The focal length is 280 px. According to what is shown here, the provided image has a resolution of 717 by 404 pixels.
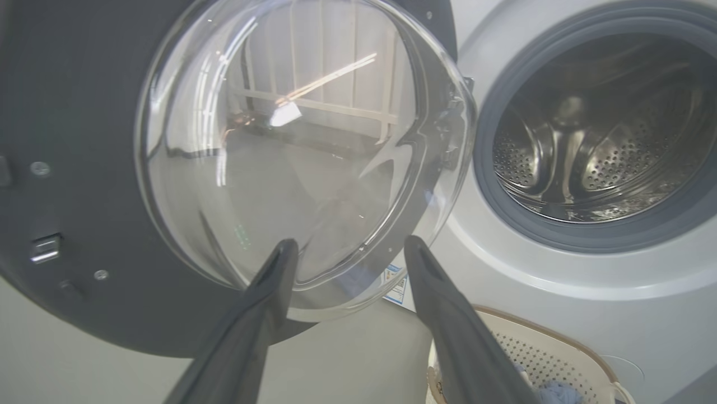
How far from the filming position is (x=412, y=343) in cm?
58.7

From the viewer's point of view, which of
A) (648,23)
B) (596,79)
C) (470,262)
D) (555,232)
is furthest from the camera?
(470,262)

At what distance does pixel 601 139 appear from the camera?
376 millimetres

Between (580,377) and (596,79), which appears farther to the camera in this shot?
(580,377)

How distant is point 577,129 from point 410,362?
19.81 inches

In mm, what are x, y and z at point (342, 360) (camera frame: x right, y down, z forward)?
(-32, 327, 550)

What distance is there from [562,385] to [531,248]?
218mm

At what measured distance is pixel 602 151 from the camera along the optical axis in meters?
0.381

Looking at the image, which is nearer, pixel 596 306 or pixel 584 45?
pixel 584 45

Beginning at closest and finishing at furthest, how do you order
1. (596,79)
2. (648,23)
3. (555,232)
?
(648,23) < (596,79) < (555,232)

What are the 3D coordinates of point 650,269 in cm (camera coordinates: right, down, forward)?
(42.5, 10.6, 38.5)

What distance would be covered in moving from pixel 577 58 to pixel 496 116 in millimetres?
113

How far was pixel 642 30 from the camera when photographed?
0.914 ft

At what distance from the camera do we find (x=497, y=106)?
15.12 inches

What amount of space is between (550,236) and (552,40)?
28.4 cm

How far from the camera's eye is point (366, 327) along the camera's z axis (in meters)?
0.612

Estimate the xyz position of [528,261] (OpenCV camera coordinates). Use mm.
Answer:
(291, 111, 470)

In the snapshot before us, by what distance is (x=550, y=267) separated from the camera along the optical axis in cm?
45.8

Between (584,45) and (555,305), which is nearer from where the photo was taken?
(584,45)

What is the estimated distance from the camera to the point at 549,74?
0.359 meters

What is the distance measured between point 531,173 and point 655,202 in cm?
15.7

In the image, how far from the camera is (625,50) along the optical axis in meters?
0.306

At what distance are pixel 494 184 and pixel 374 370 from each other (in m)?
0.413
